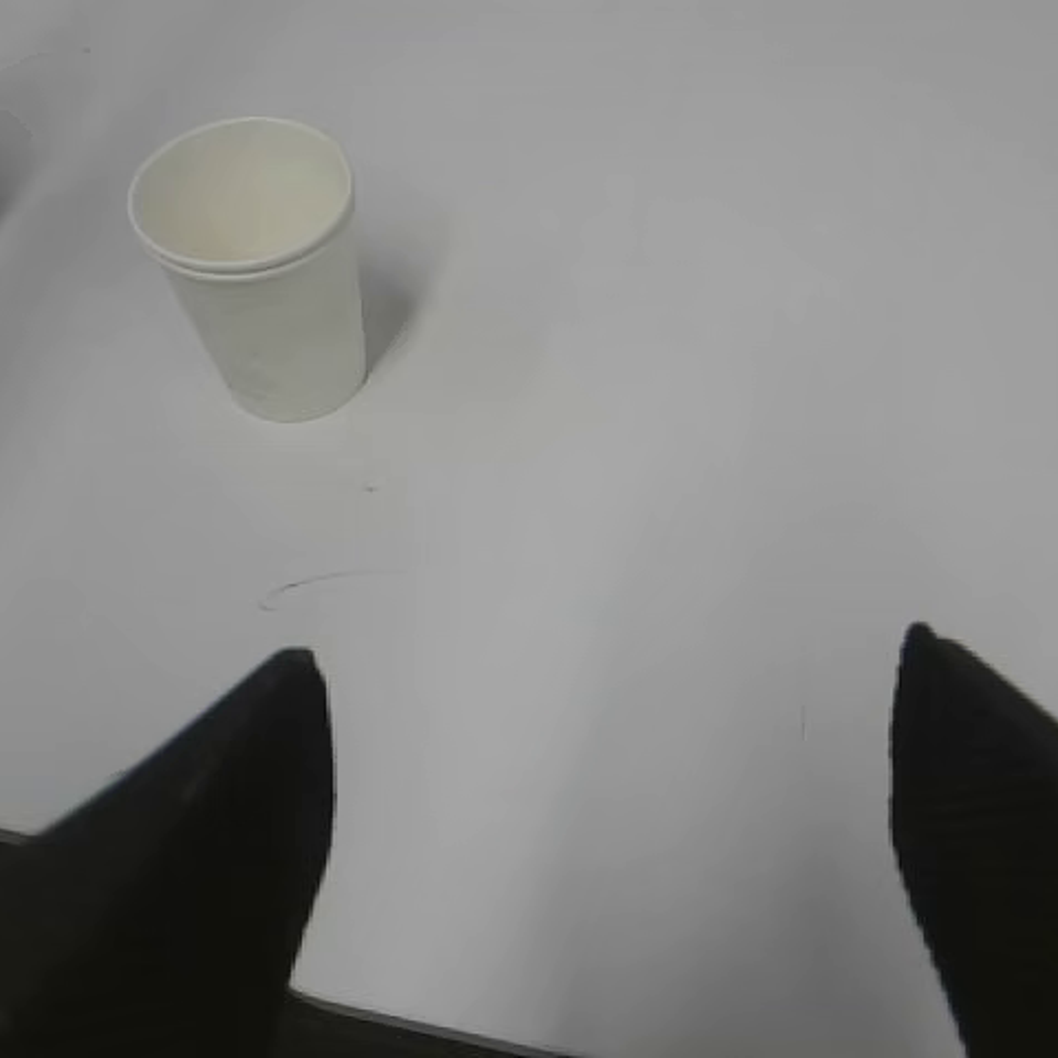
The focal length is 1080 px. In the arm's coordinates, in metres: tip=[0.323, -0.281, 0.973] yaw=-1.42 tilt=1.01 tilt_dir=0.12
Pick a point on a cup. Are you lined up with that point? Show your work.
Cup: pixel (245, 203)
Where the gripper would land if lowered straight down: (572, 1007)
Error right in the picture ≈ -0.119 m
Error up in the picture ≈ 0.256 m
Picture right, in the arm's axes = (cos(yaw), sin(yaw)) = (cos(-1.42), sin(-1.42)) = (0.150, -0.989)
Picture up, in the arm's axes = (-sin(yaw), cos(yaw)) = (0.989, 0.150)
Move = error right × picture right + error up × picture up = -0.119 × (0.150, -0.989) + 0.256 × (0.989, 0.150) = (0.235, 0.156) m
Target = tip + move = (0.323, -0.281) + (0.235, 0.156) = (0.558, -0.125) m
Distance to move = √(0.235² + 0.156²) = 0.282 m
Lined up (within 0.02 m)? 0.282 ≥ 0.02, so no
